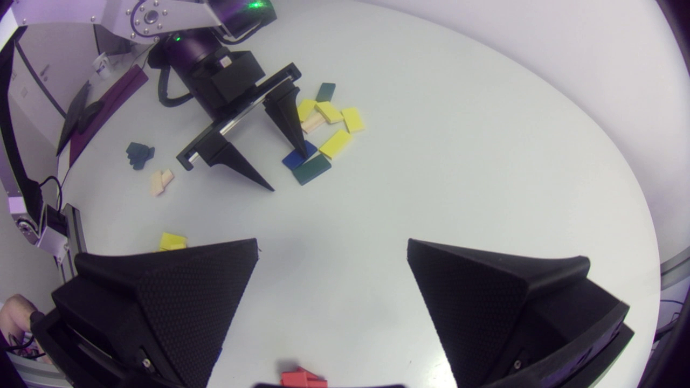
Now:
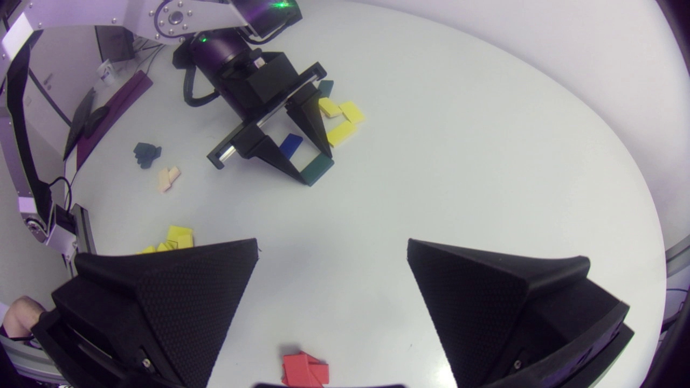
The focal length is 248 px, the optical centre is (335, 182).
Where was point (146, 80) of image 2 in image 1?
[142, 75]
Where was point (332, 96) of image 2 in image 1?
[334, 100]
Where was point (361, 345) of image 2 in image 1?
[360, 361]
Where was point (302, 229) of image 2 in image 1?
[300, 242]
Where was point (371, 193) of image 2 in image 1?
[373, 206]
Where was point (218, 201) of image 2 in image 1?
[213, 209]
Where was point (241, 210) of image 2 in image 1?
[237, 220]
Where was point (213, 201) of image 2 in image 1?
[208, 209]
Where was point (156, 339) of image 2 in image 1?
on the gripper
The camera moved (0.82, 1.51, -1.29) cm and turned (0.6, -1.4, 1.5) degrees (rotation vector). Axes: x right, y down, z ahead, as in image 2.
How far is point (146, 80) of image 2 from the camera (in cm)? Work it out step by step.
Same point in image 1: (142, 75)
Lens distortion: too large to triangulate
Depth ≈ 52.9 cm
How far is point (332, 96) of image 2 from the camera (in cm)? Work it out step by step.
Same point in image 1: (334, 100)
Lens distortion: small
With the camera's turn undone = (334, 100) rotated by (-0.6, 1.4, -1.5) degrees = (338, 103)
Disparity in y = 103 − 96 = 7 px, too small to triangulate
Depth ≈ 36.4 cm
